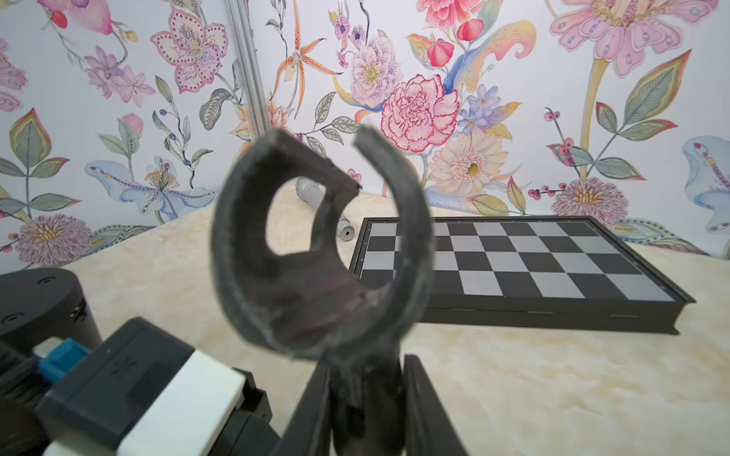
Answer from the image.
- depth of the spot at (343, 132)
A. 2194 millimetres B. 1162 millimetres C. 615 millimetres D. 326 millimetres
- C
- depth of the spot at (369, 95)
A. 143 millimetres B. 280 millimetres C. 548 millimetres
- C
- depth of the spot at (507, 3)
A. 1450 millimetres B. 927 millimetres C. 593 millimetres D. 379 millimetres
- D
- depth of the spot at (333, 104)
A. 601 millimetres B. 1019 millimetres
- A
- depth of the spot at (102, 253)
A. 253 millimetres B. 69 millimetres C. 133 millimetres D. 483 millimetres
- D
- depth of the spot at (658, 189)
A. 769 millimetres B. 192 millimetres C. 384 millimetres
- C
